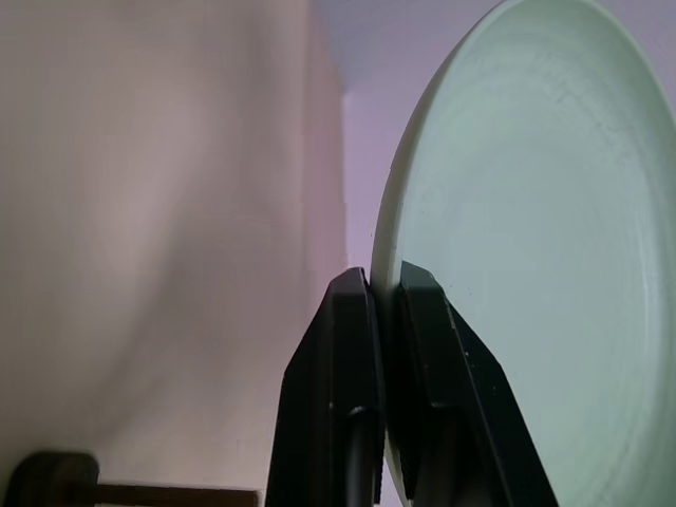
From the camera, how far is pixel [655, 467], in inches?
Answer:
I'd estimate 6.3 inches.
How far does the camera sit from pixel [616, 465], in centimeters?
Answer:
15.7 centimeters, roughly.
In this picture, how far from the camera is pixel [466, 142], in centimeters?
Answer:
12.6 centimeters, roughly.
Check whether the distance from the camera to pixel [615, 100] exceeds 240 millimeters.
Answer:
No
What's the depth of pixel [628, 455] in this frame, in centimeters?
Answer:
The camera is 16.0 centimeters from pixel [628, 455].
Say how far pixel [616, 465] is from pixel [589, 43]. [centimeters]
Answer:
About 15.6 centimeters, straight-line.
